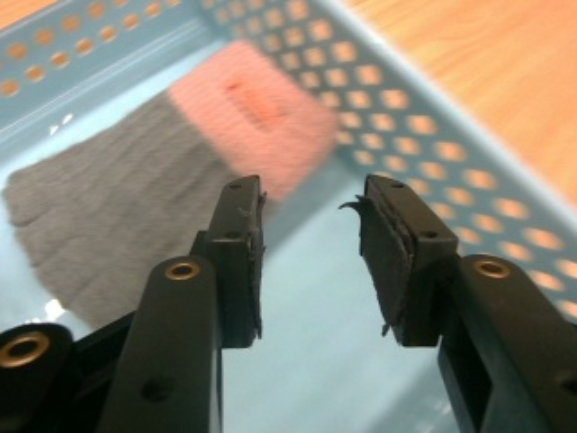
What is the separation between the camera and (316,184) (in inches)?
8.46

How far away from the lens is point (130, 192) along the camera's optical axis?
209 mm

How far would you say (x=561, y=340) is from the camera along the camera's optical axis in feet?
0.188

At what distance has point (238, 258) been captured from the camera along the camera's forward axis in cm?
8.0

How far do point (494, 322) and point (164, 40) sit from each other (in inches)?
9.69

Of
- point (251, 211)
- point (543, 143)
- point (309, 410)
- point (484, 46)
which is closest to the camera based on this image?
point (251, 211)

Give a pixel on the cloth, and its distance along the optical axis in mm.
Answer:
(265,136), 188 mm

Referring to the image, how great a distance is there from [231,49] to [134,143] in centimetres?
7.5

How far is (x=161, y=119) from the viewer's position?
223 mm

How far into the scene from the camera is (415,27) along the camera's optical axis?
0.265 metres

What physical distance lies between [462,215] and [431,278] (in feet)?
0.307

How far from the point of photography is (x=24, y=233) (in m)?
0.199

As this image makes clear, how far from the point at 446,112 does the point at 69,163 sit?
192 millimetres

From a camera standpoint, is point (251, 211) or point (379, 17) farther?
point (379, 17)

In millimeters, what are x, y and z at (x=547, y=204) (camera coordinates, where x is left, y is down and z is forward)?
(-84, -4, 127)

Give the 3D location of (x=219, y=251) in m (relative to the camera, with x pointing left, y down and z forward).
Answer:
(0.014, 0.007, 0.080)

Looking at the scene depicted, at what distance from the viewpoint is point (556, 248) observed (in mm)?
134

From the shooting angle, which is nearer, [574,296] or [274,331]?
[574,296]
